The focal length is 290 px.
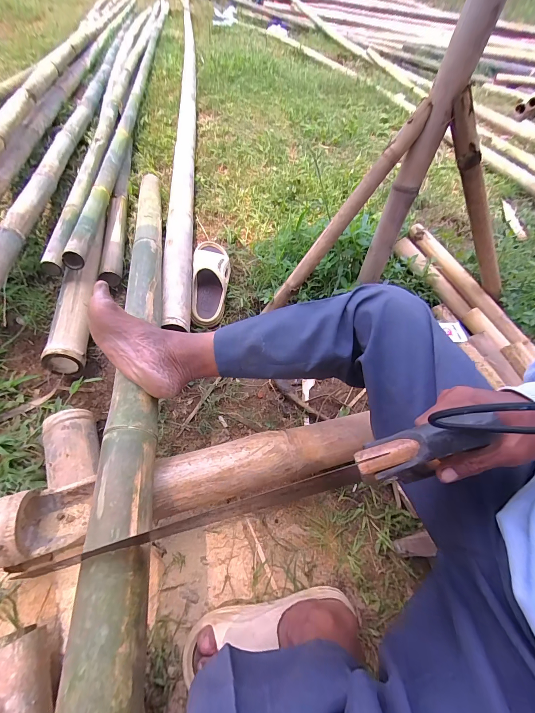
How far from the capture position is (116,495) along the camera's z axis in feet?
1.193

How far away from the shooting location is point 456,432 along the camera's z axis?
0.824 feet

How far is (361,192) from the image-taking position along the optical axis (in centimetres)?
60.0

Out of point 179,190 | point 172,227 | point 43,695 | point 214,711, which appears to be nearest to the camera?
point 214,711

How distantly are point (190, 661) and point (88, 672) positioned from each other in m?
0.215

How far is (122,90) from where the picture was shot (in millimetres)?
1531

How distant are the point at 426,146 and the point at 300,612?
814 millimetres

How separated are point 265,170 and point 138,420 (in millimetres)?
1151

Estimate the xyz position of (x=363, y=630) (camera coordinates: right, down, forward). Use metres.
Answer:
(0.160, 0.458, 0.490)

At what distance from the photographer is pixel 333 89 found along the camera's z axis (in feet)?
5.230

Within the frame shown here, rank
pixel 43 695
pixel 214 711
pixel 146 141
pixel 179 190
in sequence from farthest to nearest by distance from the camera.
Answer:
1. pixel 146 141
2. pixel 179 190
3. pixel 43 695
4. pixel 214 711

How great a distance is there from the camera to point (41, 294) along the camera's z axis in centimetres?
81.5

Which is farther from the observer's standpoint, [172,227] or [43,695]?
[172,227]

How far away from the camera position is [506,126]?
1.501m

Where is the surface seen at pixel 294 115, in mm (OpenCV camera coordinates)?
(137, -1228, 1497)

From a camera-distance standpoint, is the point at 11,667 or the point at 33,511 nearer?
the point at 11,667

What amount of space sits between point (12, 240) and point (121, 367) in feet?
1.792

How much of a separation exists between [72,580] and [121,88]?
2105mm

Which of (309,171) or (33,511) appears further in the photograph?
(309,171)

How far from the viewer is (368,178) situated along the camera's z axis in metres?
0.581

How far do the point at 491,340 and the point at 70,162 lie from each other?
4.912 ft

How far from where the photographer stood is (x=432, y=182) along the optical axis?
119.5cm

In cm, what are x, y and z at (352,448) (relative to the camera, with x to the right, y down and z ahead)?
(16.5, 17.9, 56.8)
